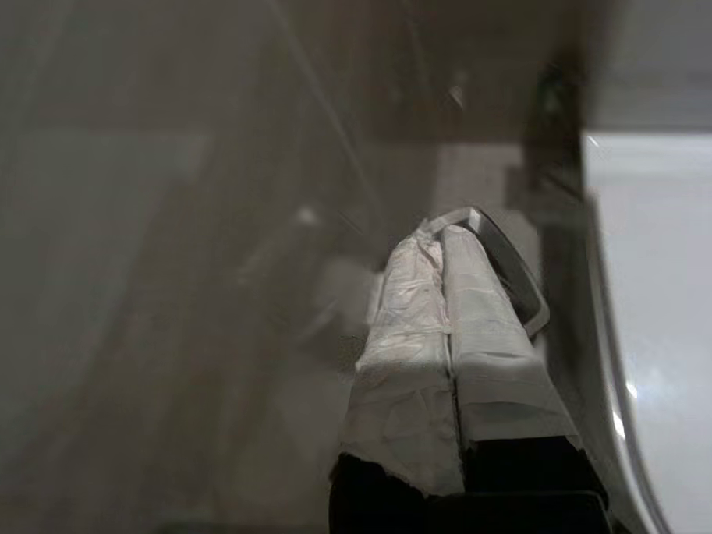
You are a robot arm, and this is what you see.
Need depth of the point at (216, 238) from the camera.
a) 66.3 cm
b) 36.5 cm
b
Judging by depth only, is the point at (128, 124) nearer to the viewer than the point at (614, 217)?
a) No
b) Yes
b
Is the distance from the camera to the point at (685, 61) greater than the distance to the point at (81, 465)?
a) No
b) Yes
b
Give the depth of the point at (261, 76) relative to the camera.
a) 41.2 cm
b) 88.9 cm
a
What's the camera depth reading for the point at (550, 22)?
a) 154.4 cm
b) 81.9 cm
b
